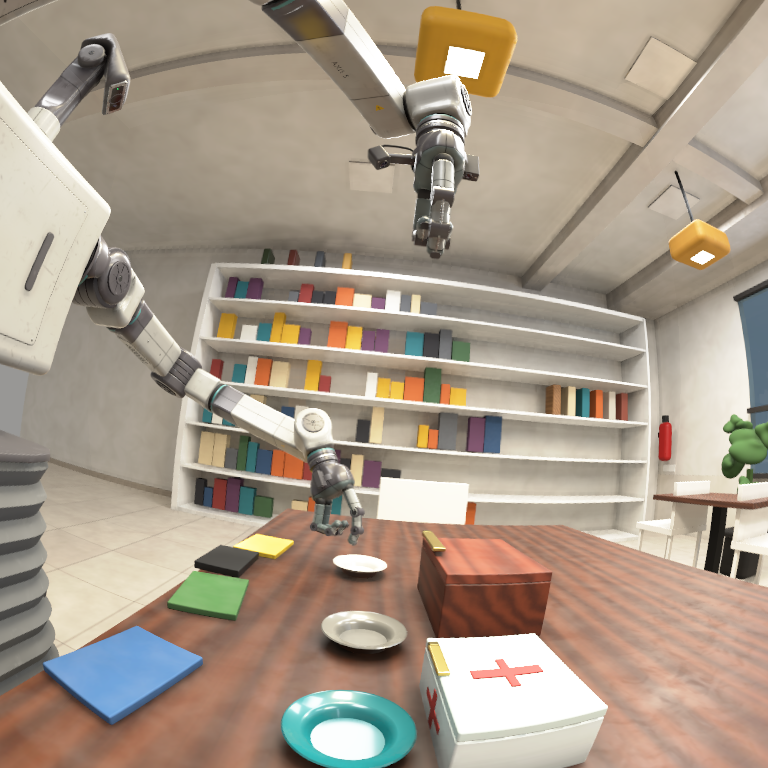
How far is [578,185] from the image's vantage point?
2995 millimetres

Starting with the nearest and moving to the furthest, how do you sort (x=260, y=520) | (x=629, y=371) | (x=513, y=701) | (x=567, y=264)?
1. (x=513, y=701)
2. (x=260, y=520)
3. (x=567, y=264)
4. (x=629, y=371)

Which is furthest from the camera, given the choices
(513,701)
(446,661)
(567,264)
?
(567,264)

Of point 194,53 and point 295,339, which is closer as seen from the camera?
point 194,53

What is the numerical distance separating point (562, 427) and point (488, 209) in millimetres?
2948

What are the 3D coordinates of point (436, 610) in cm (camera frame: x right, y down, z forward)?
(6.6, 28.6, 41.5)

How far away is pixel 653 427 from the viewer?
4787 mm

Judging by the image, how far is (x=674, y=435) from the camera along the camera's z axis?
441.0 cm

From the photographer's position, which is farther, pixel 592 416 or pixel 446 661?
pixel 592 416

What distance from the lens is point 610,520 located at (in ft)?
14.648

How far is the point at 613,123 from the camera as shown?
2.008m

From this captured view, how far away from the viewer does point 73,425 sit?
14.503 ft

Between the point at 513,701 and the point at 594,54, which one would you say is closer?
the point at 513,701

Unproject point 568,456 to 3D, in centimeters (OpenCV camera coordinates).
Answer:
(248.1, 97.5, 460.3)

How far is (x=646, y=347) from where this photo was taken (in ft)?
14.030

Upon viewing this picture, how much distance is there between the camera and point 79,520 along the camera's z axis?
7.756ft

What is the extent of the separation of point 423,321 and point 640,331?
10.282ft

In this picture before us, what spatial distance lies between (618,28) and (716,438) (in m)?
4.688

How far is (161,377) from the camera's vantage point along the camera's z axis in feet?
2.459

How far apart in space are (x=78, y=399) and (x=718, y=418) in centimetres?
912.7

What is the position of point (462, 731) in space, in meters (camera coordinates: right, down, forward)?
(0.047, 0.210, 0.156)

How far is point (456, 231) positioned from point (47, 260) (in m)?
4.411

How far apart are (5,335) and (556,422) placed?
5.107 m
